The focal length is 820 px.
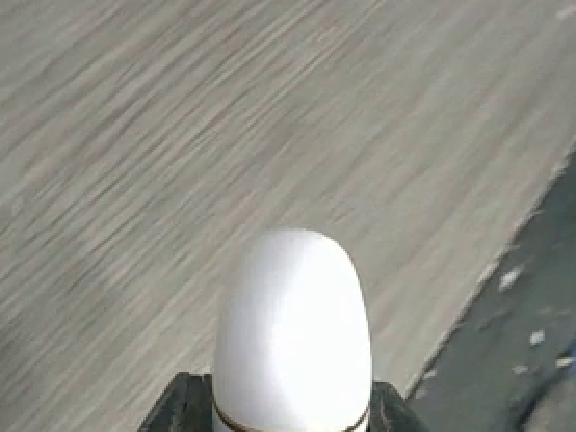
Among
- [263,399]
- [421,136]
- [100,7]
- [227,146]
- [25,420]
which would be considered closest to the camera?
[263,399]

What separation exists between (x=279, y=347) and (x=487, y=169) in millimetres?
216

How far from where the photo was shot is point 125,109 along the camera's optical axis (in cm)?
21.0

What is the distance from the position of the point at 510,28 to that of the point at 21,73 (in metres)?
0.209

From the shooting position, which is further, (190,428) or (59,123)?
(59,123)

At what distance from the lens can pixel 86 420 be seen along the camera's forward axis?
19.1 centimetres

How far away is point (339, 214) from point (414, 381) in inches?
2.48

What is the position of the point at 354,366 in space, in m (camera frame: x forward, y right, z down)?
(0.116, 0.010, 0.022)

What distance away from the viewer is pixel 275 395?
0.363 feet

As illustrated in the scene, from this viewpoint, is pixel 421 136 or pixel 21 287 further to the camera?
pixel 421 136

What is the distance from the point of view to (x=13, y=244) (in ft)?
0.611

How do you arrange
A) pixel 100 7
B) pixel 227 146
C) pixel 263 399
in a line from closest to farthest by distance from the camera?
1. pixel 263 399
2. pixel 100 7
3. pixel 227 146

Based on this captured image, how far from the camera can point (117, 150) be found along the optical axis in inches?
8.15

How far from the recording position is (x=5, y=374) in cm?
18.0

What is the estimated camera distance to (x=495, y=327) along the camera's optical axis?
0.301 meters

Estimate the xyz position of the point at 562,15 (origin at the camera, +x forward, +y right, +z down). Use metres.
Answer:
(0.360, 0.119, -0.087)

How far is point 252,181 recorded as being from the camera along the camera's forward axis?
0.768 feet

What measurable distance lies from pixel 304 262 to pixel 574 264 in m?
0.252

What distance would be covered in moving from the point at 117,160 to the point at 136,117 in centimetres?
1.3

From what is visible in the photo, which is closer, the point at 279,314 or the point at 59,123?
the point at 279,314

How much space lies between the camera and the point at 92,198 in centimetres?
20.1

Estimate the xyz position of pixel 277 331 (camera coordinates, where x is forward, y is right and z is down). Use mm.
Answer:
(113, -1, 16)

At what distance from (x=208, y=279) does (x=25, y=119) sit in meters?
0.062
